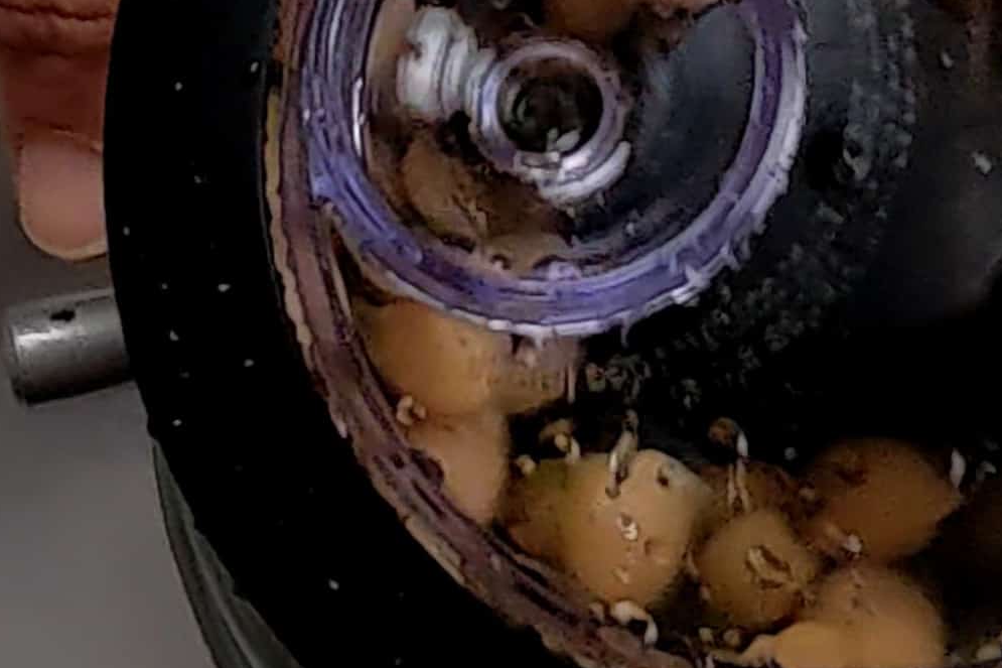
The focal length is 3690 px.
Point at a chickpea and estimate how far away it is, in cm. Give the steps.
Pixel: (861, 628)
Endpoints: (745, 649), (940, 616)
Span in the image = √((940 − 745)² + (649 − 616)²) = 198 px
Physical span ≈ 1.5 cm
Depth = focal length × physical span ÷ span in the image = 3690 × 1.5 ÷ 198 = 28.0 cm
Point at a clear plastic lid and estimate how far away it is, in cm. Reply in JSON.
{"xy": [846, 155], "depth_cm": 28.6}
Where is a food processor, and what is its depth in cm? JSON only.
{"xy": [822, 211], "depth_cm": 28.5}
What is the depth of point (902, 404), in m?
0.283
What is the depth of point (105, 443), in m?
0.391
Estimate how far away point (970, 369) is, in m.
0.283
